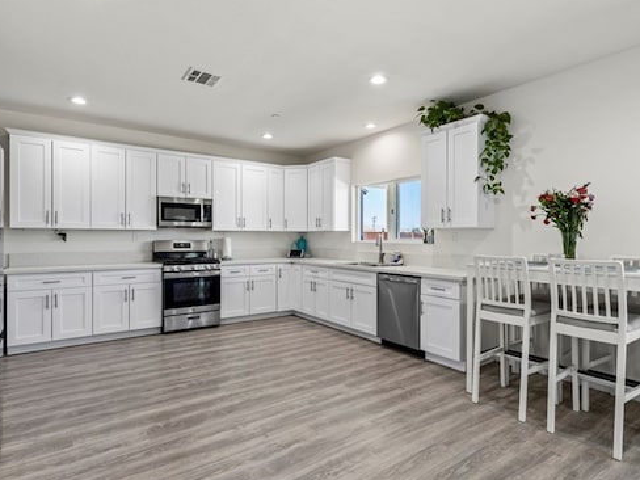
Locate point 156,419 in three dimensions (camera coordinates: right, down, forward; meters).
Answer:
(-1.11, 1.22, 2.62)

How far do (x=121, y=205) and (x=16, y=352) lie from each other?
76.7 inches

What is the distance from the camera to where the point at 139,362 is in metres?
3.79

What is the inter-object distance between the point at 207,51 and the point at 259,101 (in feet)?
3.76

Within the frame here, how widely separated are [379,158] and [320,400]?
346 centimetres

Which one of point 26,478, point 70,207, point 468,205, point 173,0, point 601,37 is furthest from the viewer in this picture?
point 70,207

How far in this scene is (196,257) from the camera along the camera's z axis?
5429 millimetres

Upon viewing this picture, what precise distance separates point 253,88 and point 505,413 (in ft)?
11.5

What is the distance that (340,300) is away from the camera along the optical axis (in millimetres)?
4967

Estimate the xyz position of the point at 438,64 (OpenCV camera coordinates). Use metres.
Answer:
(1.00, -1.47, 3.24)

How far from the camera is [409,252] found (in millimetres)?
4864

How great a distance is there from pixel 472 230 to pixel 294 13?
109 inches

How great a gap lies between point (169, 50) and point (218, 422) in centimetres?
277

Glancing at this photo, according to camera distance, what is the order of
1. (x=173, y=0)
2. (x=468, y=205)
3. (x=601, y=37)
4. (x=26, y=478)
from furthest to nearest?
(x=468, y=205) → (x=601, y=37) → (x=173, y=0) → (x=26, y=478)

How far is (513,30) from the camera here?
107 inches

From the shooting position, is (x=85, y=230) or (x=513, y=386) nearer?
(x=513, y=386)

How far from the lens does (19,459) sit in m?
2.12

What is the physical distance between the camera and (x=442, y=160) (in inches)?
159

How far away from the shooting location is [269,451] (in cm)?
224

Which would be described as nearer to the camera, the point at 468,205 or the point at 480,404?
the point at 480,404

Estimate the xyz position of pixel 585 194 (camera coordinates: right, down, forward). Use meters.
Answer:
(1.84, -0.31, 2.69)

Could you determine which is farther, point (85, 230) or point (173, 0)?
point (85, 230)

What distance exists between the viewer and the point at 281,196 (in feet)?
20.3
